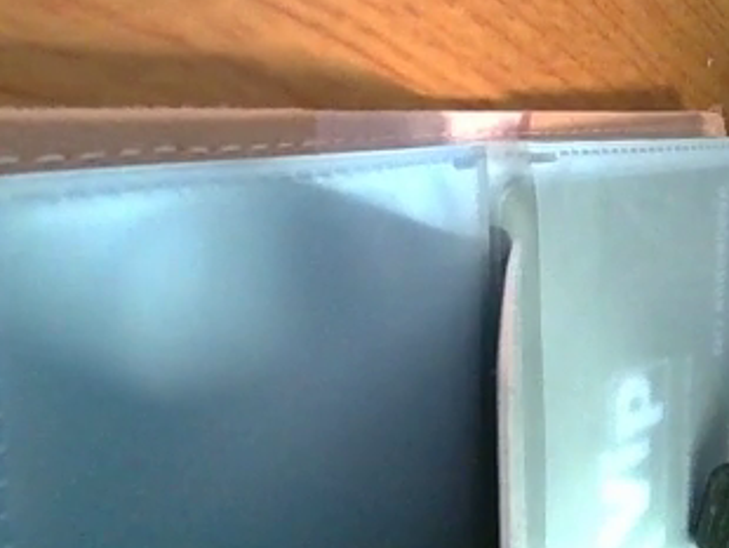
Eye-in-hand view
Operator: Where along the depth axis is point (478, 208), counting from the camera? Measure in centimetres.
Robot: 10.4
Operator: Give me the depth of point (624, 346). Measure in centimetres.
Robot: 12.5
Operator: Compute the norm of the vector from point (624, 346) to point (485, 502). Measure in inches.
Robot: 1.3
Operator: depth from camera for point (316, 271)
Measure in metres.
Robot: 0.086
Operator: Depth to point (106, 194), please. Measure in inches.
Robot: 2.8
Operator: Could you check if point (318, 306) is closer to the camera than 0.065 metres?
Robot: no
